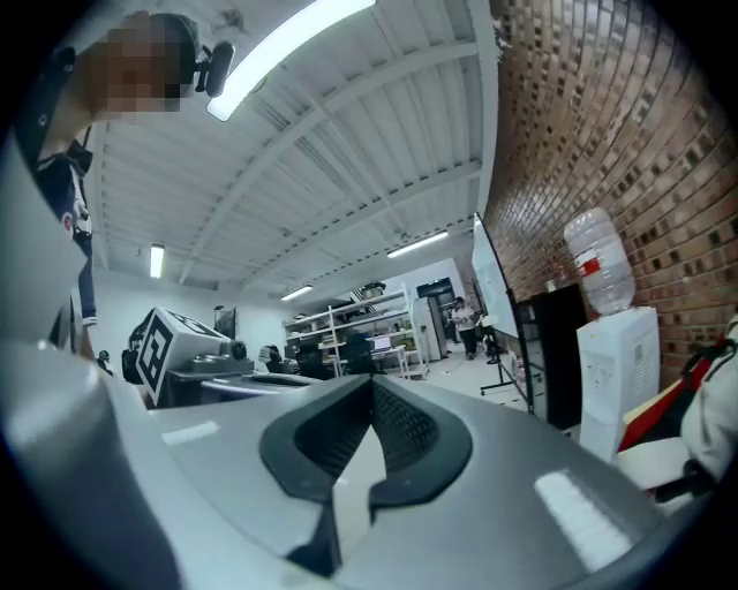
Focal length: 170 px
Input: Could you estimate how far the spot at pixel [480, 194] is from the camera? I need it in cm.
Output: 211.1 centimetres
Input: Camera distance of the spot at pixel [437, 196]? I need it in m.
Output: 2.389 metres
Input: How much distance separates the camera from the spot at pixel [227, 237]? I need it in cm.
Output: 200.8 centimetres
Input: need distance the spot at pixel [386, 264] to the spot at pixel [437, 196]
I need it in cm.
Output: 172.3 centimetres
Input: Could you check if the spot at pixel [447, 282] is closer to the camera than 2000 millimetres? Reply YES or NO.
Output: NO
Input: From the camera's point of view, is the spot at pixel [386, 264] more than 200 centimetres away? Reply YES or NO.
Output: YES
